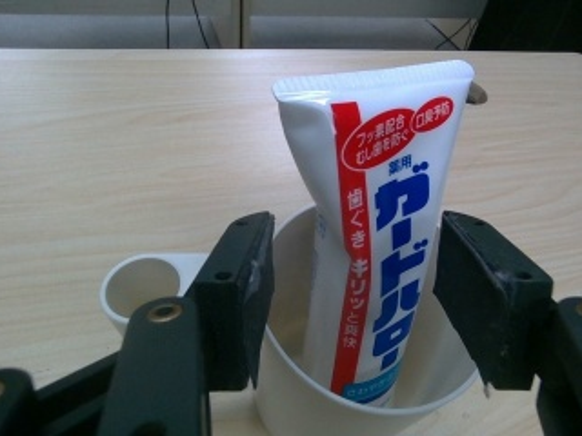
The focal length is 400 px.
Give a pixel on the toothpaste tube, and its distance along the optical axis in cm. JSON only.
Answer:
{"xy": [379, 226], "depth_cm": 10.5}

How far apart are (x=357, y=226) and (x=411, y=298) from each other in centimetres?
2.6

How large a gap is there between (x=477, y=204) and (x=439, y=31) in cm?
149.1

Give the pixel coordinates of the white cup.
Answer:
[297, 400]

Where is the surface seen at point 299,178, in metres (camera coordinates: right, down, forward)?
(0.006, -0.028, 0.287)

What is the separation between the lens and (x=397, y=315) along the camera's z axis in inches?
4.52

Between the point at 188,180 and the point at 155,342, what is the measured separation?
224 millimetres

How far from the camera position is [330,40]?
1.427 metres

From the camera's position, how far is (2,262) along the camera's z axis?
22.3 centimetres

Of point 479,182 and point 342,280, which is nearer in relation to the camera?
point 342,280

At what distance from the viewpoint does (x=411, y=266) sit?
0.098 m

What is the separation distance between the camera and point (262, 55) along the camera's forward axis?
396mm

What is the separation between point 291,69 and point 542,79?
293 mm

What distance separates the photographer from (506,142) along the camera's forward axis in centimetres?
34.4

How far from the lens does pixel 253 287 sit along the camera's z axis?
0.081m

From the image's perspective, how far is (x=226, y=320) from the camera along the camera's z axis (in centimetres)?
7.3

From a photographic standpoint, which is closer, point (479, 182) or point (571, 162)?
point (479, 182)

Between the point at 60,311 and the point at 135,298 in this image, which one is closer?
the point at 135,298

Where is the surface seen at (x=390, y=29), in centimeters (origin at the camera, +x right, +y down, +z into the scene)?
(37.2, -70.7, 145.4)
